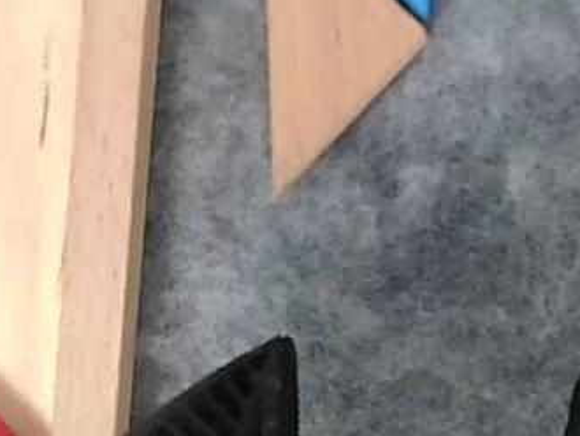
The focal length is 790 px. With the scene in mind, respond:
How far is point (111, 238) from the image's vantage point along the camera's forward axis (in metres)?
0.12

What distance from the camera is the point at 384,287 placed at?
0.13m

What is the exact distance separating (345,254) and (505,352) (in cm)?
3.2

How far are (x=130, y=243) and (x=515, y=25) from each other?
7.1 centimetres

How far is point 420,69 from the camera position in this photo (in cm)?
12.9

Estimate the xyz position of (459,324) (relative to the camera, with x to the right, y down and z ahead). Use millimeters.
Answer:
(29, 18, 132)

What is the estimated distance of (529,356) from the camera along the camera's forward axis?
0.13 metres

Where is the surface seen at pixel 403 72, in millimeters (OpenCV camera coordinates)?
(19, -24, 129)

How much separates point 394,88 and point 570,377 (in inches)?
2.26

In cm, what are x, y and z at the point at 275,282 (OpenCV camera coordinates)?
(-0.2, 1.1, 13.4)

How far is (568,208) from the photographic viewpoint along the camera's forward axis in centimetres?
13.0

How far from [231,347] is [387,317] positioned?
0.088 ft

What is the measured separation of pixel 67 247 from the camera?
0.411ft

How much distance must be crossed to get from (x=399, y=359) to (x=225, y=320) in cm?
3.0

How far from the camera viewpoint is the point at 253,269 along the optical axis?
0.13 m

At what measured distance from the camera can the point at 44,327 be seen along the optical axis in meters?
0.13

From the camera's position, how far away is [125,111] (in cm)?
12.3

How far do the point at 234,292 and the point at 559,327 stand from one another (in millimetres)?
56
